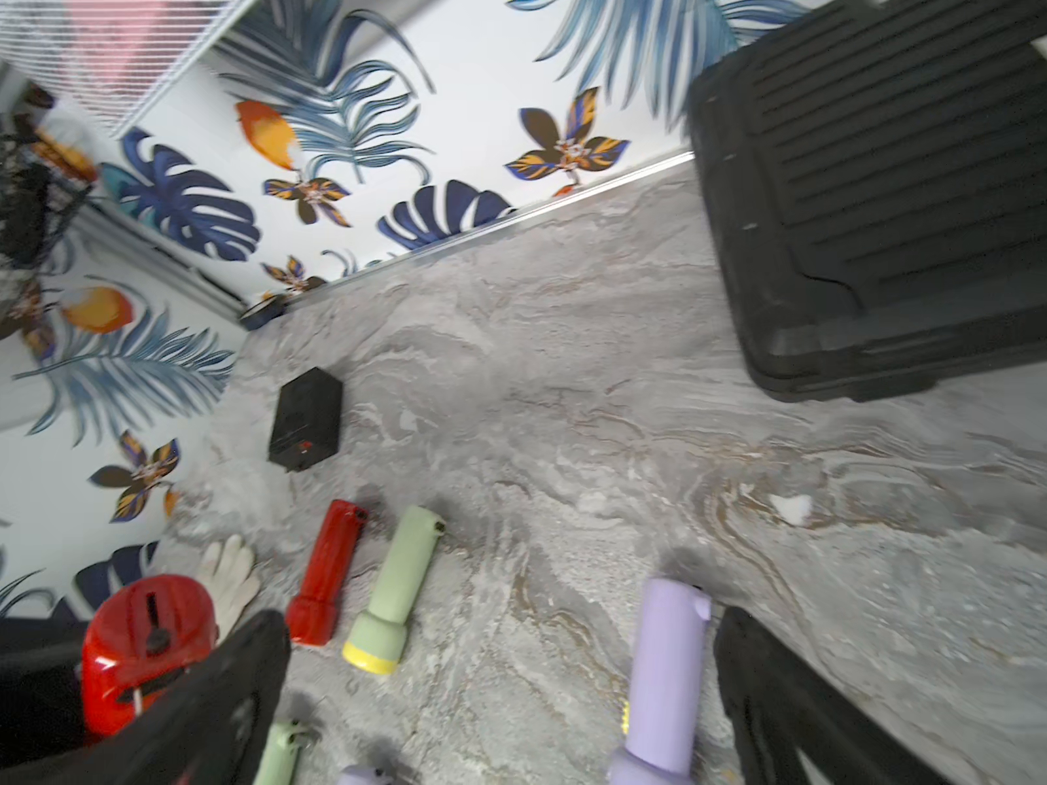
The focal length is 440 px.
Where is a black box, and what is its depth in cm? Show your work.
Position in the image: (302, 437)
Opposite edges: (275, 414), (339, 426)
Apparent size = √((339 - 275)² + (426 - 414)²) = 65 px
Actual size ≈ 7.9 cm
Distance from the camera = focal length × actual size / apparent size = 440 × 7.9 / 65 = 53.5 cm
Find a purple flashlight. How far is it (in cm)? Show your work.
Position in the image: (651, 759)
Opposite edges: (630, 680), (700, 689)
Apparent size = √((700 - 630)² + (689 - 680)²) = 71 px
Actual size ≈ 3.8 cm
Distance from the camera = focal length × actual size / apparent size = 440 × 3.8 / 71 = 23.5 cm
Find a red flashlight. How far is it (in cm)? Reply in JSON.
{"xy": [311, 611], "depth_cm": 40.1}
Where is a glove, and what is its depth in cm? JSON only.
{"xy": [224, 574], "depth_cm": 54.1}
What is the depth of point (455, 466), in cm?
42.8
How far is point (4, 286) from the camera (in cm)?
49.6
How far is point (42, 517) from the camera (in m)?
0.615
